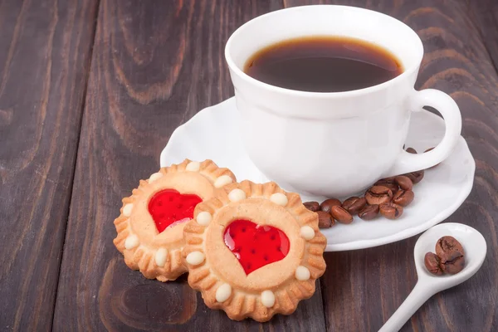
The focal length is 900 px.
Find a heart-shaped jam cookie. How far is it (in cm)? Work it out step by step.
Pixel: (253, 250)
Edges: (183, 228), (323, 273)
Size in the image = sqrt((323 - 183)^2 + (273 - 228)^2) = 147 px
Physical size: about 6.0 cm
Distance = focal length * physical size / size in the image = 900 * 6.0 / 147 = 36.7 cm
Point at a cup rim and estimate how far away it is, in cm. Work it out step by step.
Pixel: (321, 94)
Edges: (225, 57), (421, 59)
Size in the image = sqrt((421 - 225)^2 + (59 - 57)^2) = 196 px
Physical size: about 8.2 cm
Distance = focal length * physical size / size in the image = 900 * 8.2 / 196 = 37.7 cm
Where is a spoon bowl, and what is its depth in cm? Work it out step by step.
Pixel: (469, 248)
Edges: (417, 271), (483, 236)
Size in the image = sqrt((483 - 417)^2 + (271 - 236)^2) = 75 px
Physical size: about 3.2 cm
Distance = focal length * physical size / size in the image = 900 * 3.2 / 75 = 38.4 cm
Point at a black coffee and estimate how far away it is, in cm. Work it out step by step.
Pixel: (324, 65)
Edges: (246, 65), (402, 66)
Size in the image = sqrt((402 - 246)^2 + (66 - 65)^2) = 156 px
Physical size: about 7.2 cm
Distance = focal length * physical size / size in the image = 900 * 7.2 / 156 = 41.5 cm
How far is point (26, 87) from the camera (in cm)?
52.0
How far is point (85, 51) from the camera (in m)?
0.553
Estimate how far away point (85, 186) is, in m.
0.443
